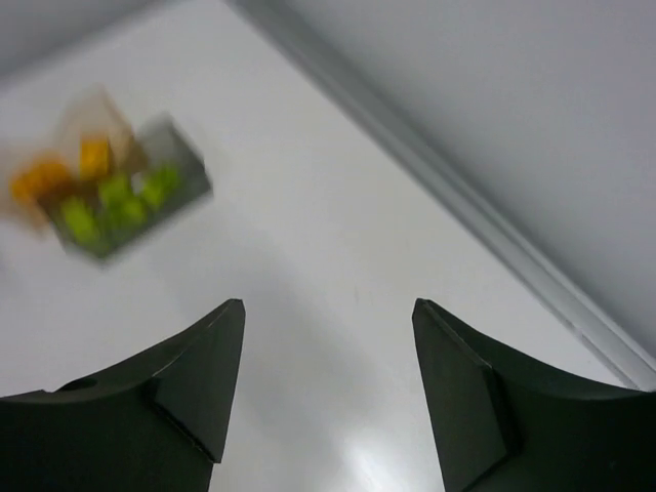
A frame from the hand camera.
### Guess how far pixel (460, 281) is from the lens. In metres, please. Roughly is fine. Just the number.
0.45

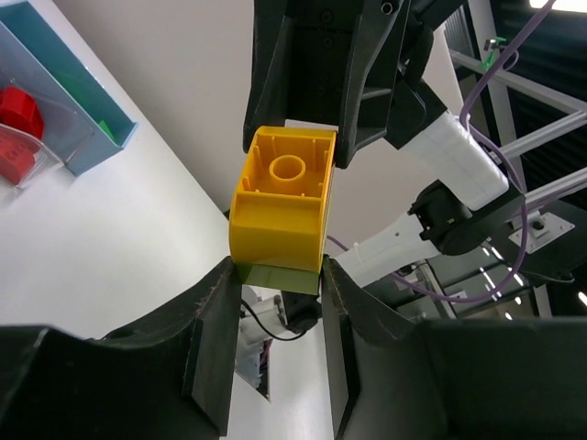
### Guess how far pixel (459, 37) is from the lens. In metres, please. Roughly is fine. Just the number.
2.86

